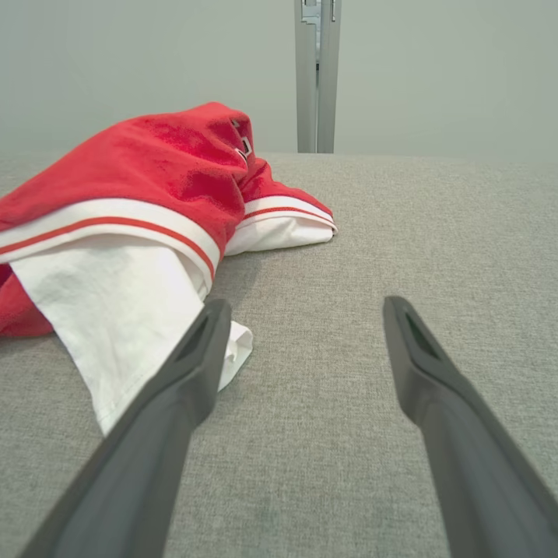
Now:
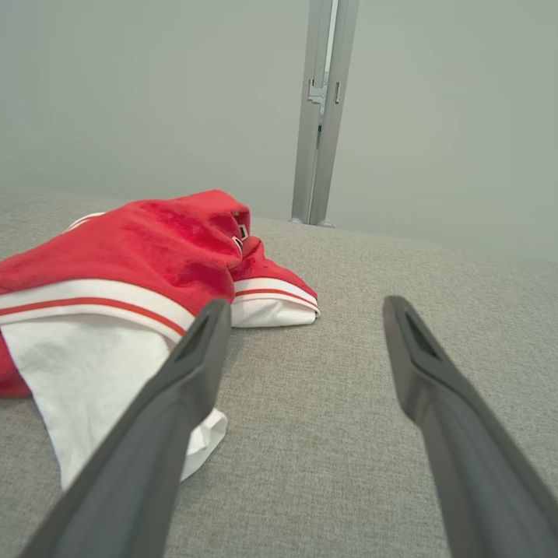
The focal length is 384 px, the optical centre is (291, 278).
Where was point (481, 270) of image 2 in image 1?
[505, 176]
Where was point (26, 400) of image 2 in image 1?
[49, 337]
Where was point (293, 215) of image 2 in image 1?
[299, 148]
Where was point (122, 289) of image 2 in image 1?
[125, 206]
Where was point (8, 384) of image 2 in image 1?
[29, 322]
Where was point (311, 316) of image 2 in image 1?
[328, 233]
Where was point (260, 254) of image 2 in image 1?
[267, 175]
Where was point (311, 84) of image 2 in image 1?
[304, 4]
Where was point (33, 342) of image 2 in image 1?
[44, 273]
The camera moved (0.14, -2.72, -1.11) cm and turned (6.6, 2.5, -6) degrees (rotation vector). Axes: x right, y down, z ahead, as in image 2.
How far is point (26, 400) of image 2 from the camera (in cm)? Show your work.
Same point in image 1: (49, 337)
Lens distortion: small
Corrected for the turn = (49, 337) rotated by (-6.6, -2.5, 6) degrees = (12, 358)
Parallax in y = 358 − 400 = -42 px
Pixels from centre = 358 − 278 = 80 px
Depth = (focal length × move down − pixels from centre × move ahead) / parallax = (384 × (-2.72) − 80 × (-1.11)) / (-42) = (-1044.48 − (-88.8)) / (-42) = -955.68 / (-42) = 22.8 cm
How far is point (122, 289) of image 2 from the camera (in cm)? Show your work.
Same point in image 1: (125, 206)
Lens distortion: small
Corrected for the turn = (125, 206) rotated by (-6.6, -2.5, 6) degrees = (114, 232)
Parallax in y = 232 − 289 = -57 px
Pixels from centre = 232 − 278 = -46 px
Depth = (focal length × move down − pixels from centre × move ahead) / parallax = (384 × (-2.72) − (-46) × (-1.11)) / (-57) = (-1044.48 − 51.06) / (-57) = -1095.54 / (-57) = 19.2 cm
